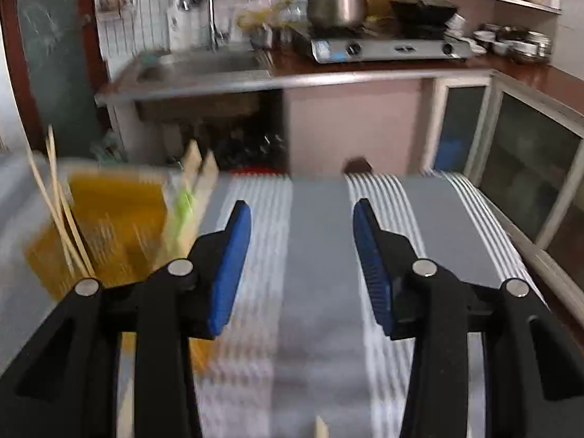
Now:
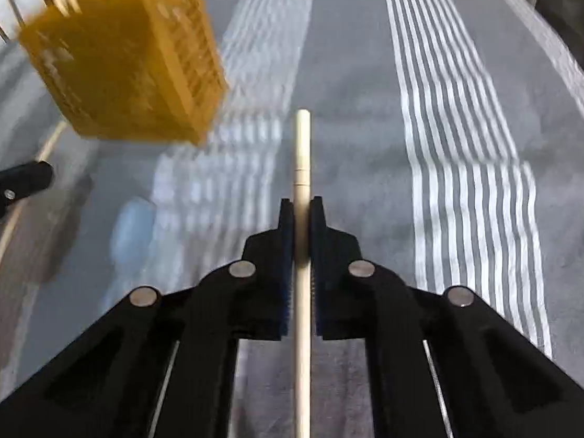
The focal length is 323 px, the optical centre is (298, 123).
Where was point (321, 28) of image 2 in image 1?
[298, 258]
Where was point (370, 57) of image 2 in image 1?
[342, 294]
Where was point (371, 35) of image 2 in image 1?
[342, 268]
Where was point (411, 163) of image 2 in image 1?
[374, 393]
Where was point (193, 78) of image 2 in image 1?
hidden
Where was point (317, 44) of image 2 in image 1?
[296, 278]
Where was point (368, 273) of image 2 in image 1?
on the gripper
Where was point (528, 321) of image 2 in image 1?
out of view
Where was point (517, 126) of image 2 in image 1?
hidden
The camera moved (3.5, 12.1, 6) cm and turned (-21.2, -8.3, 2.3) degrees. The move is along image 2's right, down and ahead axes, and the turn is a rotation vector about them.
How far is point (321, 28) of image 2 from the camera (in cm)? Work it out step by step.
Match in image 1: (298, 258)
Lens distortion: too large to triangulate
Depth ≈ 33.6 cm
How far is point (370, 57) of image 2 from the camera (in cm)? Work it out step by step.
Match in image 1: (342, 294)
Lens distortion: too large to triangulate
Depth ≈ 29.3 cm
